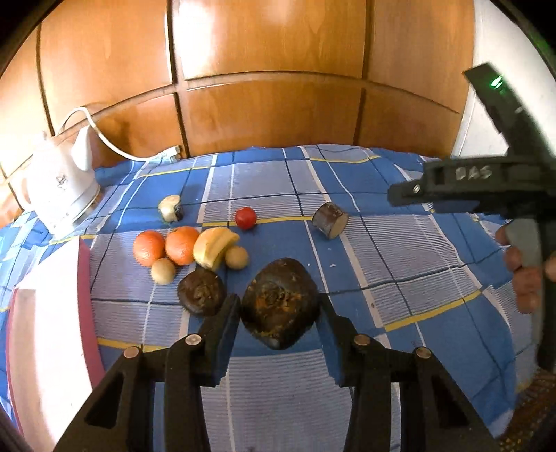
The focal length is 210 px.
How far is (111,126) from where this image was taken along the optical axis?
1.025 feet

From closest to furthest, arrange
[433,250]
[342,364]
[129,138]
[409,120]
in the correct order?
[342,364], [433,250], [129,138], [409,120]

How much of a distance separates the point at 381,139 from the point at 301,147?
223mm

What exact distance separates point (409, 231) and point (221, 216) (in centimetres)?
25.3

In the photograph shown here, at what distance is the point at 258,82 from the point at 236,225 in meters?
0.29

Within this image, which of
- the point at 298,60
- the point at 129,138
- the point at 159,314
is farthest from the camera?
the point at 129,138

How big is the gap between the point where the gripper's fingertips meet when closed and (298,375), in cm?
7.0

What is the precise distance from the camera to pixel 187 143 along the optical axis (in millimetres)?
400

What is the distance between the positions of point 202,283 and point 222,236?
0.164 feet

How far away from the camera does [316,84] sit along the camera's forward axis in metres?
0.34

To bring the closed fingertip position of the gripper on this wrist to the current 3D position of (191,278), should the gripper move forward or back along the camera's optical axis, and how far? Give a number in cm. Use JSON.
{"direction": "forward", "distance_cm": 4.5}

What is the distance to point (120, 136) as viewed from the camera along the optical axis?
0.34 m

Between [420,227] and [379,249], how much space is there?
0.320 feet

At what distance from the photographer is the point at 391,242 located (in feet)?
0.78

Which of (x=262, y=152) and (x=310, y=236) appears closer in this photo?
(x=310, y=236)

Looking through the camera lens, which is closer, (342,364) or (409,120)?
(342,364)

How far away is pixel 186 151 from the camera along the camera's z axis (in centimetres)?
40.8

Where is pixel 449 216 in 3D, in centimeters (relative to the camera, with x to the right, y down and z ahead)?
(27.2, -4.1, 25.2)

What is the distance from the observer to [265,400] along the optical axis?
12.6 cm

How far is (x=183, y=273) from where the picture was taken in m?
0.20

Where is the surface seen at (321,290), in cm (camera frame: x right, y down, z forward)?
(4.3, 4.5, 19.5)

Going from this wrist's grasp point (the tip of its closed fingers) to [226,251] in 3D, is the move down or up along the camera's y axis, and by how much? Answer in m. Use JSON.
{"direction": "up", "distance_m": 0.026}

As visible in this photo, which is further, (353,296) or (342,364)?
(353,296)

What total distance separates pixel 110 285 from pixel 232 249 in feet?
0.50

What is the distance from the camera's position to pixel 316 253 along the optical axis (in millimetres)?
226

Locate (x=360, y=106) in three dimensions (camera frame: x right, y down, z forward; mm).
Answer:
(188, -302, 379)

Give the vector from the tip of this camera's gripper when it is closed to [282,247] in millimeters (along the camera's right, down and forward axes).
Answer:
(7, -29, 101)
